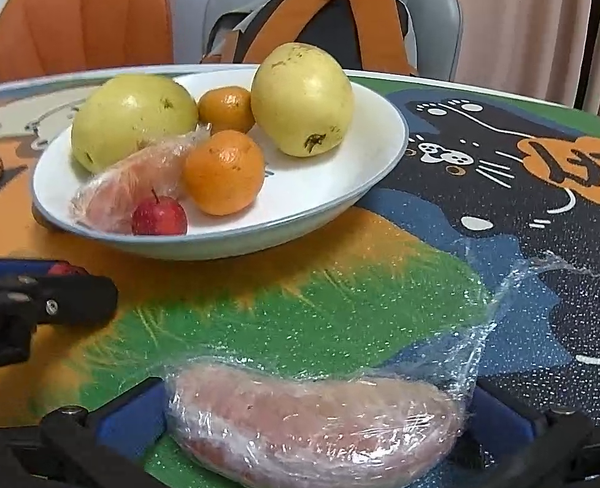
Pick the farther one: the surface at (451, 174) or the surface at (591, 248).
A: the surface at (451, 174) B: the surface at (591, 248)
A

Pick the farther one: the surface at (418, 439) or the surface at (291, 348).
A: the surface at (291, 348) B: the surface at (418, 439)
A

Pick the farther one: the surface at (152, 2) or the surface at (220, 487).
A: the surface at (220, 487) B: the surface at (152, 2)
B

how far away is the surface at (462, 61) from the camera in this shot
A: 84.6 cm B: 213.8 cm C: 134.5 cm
C

